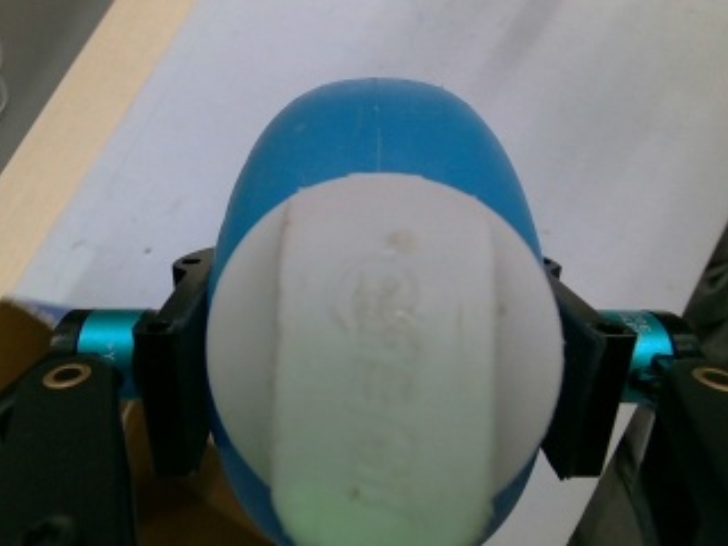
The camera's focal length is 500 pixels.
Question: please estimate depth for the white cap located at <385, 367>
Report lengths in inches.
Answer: 2 inches.

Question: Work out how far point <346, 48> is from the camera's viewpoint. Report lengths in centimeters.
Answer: 45 centimeters.

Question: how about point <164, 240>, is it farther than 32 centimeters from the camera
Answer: Yes.

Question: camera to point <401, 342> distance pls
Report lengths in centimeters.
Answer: 6 centimeters.

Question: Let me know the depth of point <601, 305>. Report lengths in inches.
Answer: 16 inches.

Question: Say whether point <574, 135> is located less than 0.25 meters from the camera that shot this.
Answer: No.

